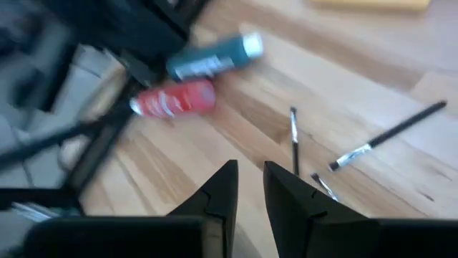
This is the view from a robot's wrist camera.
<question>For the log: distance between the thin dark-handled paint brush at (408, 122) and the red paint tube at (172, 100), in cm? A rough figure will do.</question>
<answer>32 centimeters</answer>
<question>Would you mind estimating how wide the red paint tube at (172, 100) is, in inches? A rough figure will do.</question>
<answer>2 inches</answer>
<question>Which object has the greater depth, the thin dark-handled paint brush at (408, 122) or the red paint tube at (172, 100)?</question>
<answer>the red paint tube</answer>
